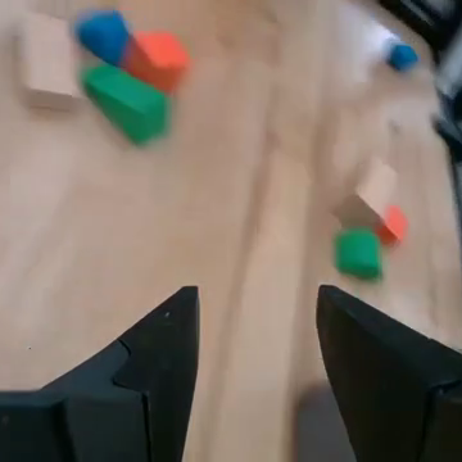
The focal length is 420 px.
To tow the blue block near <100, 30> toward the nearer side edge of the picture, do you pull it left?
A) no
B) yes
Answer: B) yes
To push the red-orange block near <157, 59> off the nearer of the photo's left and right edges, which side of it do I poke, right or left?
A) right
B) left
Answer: A) right
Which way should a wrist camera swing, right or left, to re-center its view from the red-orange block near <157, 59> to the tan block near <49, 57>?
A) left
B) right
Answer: A) left
